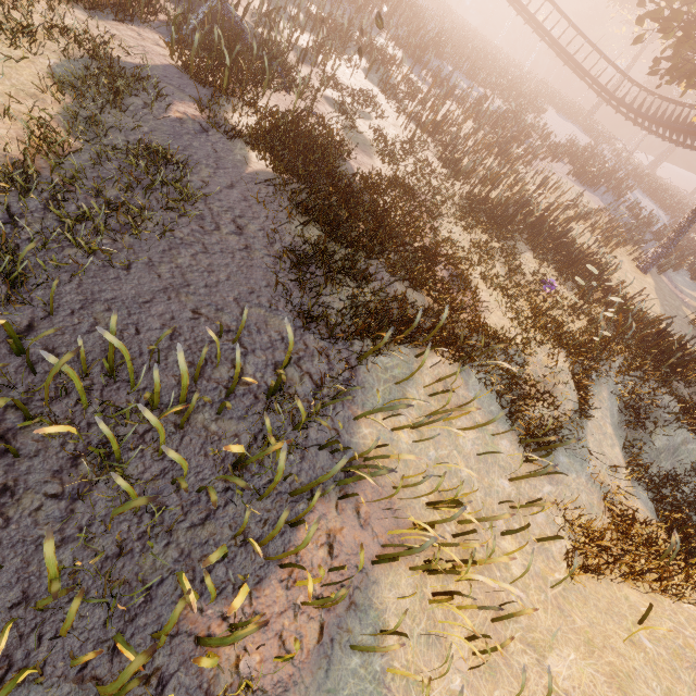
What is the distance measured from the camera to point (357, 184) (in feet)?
34.6

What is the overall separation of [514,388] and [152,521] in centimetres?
833

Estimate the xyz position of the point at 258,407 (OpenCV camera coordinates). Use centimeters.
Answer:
(-129, 85, 501)

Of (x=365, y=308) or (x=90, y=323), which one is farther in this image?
(x=365, y=308)

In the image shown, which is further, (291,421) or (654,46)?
(654,46)

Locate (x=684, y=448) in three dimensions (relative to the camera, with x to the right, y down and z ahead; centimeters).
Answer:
(991, 296, 1025)

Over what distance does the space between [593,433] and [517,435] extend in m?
3.03

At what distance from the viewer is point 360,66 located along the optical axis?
1666 cm

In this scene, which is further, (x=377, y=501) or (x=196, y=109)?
(x=196, y=109)

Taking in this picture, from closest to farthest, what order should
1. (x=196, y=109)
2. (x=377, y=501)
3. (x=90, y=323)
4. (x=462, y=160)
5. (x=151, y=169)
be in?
(x=90, y=323), (x=377, y=501), (x=151, y=169), (x=196, y=109), (x=462, y=160)

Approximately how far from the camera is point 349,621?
4289mm

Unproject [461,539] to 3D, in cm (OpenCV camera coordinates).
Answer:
(204, 345, 625)

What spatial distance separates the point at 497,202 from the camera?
14430 mm

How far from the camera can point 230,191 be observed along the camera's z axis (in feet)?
24.9

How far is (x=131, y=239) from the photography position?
571 centimetres

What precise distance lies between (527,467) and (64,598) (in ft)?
27.5

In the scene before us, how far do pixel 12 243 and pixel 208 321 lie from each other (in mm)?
2721

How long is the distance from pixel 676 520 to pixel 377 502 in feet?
29.6

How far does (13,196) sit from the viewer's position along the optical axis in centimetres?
521

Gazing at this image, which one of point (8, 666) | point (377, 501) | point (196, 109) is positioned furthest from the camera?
point (196, 109)

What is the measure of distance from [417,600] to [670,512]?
902cm

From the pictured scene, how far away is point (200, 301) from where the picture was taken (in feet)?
18.4

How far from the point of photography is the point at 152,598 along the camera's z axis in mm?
3363
